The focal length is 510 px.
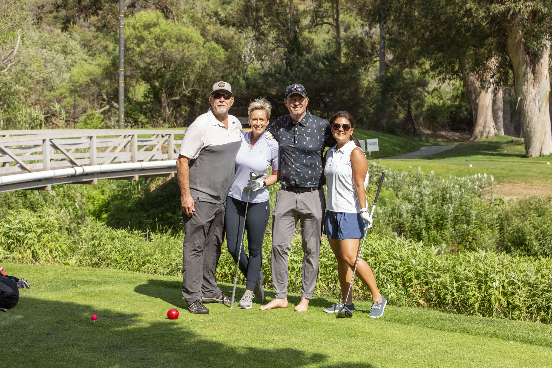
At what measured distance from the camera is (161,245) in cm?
1091

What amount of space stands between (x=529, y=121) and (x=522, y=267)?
18975 millimetres

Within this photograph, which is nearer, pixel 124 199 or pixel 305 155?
pixel 305 155

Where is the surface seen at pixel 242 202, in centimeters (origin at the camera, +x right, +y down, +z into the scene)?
(-32, 18, 500)

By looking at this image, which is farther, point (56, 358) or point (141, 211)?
point (141, 211)

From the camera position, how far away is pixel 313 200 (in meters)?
4.91

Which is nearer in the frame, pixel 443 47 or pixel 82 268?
pixel 82 268

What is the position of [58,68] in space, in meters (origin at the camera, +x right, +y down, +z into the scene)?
(-17.18, -9.13, 40.62)

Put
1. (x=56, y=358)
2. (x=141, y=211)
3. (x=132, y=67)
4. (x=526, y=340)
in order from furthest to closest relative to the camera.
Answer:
(x=132, y=67)
(x=141, y=211)
(x=526, y=340)
(x=56, y=358)

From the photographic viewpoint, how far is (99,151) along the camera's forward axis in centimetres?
1933

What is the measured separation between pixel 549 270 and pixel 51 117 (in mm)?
32961

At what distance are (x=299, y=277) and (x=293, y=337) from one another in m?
3.96

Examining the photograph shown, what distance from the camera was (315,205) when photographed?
4.91 m

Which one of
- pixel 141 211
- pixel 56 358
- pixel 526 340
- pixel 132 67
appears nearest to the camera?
pixel 56 358

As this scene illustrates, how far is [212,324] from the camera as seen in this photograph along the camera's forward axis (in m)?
4.40

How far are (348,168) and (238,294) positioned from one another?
2.17m

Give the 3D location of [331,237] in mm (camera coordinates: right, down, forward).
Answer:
(523, 508, 4832)

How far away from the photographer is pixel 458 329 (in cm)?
443

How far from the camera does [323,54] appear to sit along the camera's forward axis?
39.1 metres

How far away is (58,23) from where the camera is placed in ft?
161

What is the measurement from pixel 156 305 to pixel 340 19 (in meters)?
57.0

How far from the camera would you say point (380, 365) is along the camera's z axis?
3.48 meters

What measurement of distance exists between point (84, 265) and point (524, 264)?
25.0 feet
